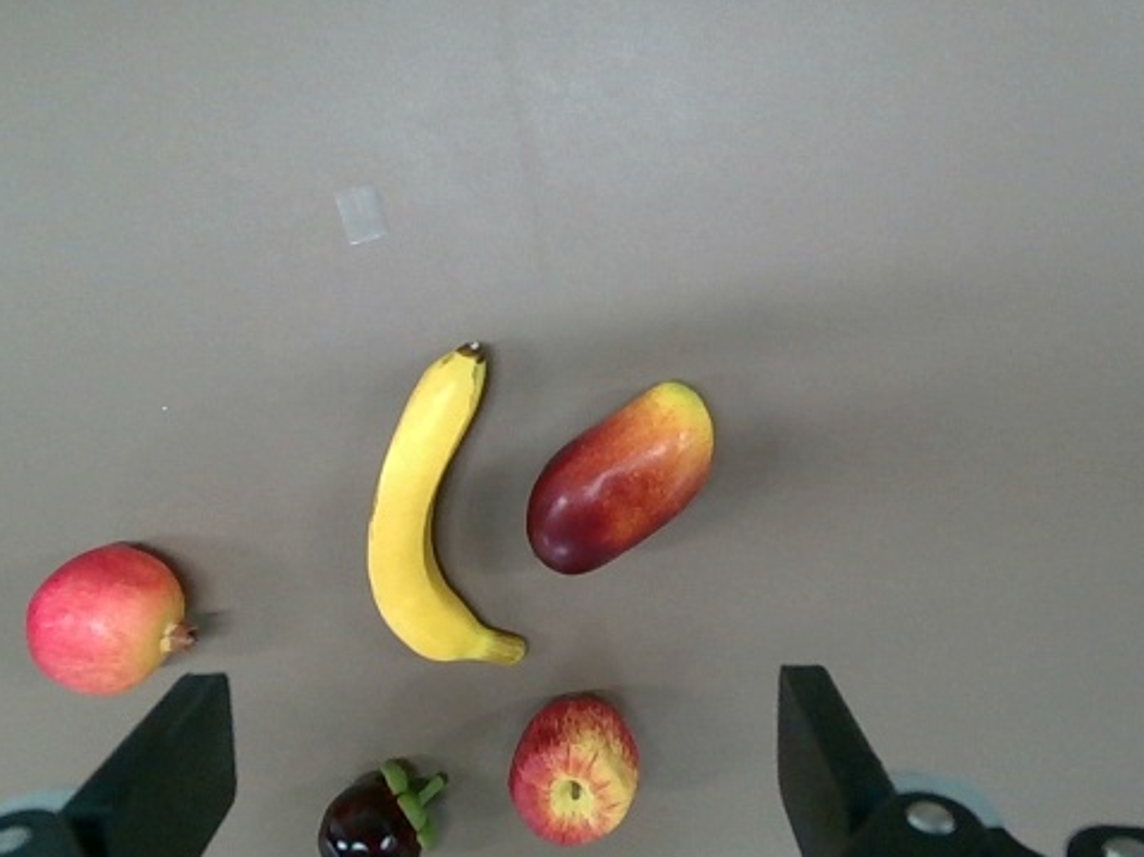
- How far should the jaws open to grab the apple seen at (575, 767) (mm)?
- Approximately 67 millimeters.
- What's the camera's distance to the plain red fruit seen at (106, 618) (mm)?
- Approximately 489 millimeters.
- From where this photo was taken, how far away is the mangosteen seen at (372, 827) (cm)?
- Approximately 52.7 centimeters.
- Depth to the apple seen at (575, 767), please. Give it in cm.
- Approximately 49.9 centimeters.
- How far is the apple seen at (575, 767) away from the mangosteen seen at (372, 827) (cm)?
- Approximately 12.9 centimeters.
